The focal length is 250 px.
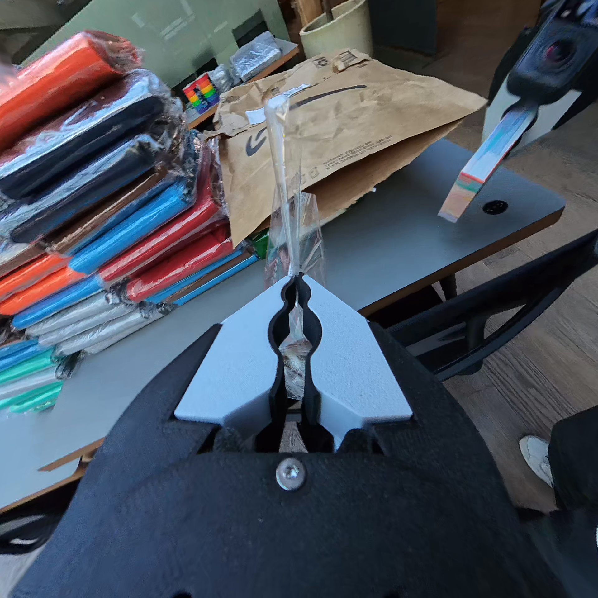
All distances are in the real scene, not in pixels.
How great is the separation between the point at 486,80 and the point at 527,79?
2.892m

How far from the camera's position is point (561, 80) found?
18.6cm

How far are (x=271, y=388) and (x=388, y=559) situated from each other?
41 mm

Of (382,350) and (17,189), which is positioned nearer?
(382,350)

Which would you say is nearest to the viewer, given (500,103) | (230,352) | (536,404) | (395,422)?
(395,422)

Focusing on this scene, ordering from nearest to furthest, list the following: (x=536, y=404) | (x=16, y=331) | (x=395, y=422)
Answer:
(x=395, y=422) < (x=16, y=331) < (x=536, y=404)

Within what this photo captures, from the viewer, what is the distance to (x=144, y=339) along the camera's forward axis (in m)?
0.677

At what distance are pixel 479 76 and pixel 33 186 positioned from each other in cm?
319.6

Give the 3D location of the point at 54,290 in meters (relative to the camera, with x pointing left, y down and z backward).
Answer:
(0.539, -0.020, -0.554)

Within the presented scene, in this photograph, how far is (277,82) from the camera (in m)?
0.615

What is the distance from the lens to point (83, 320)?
2.046ft

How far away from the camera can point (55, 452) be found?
0.588 m

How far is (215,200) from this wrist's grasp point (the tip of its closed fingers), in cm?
37.3

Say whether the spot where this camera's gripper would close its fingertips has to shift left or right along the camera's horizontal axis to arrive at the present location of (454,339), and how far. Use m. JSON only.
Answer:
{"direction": "right", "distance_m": 0.390}

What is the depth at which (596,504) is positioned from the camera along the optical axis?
343 mm

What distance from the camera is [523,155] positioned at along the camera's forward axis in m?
1.552

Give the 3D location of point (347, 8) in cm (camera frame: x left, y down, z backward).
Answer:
(-40.8, -246.5, -212.7)

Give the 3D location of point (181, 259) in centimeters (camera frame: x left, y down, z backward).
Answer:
(25.2, -8.4, -53.8)

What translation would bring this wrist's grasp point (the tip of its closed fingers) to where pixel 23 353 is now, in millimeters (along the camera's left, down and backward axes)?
(756, 163, -535)

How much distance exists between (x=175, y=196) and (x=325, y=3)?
2.749 metres

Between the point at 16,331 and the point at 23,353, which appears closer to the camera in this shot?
the point at 16,331

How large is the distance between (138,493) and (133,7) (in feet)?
15.390

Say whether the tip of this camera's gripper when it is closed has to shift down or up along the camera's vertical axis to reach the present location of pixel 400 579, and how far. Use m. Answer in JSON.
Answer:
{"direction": "down", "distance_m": 0.057}

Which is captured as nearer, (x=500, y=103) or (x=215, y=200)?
(x=500, y=103)

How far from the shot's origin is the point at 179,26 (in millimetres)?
3015

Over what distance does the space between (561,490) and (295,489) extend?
725 millimetres

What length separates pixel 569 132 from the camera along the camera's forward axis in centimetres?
149.7
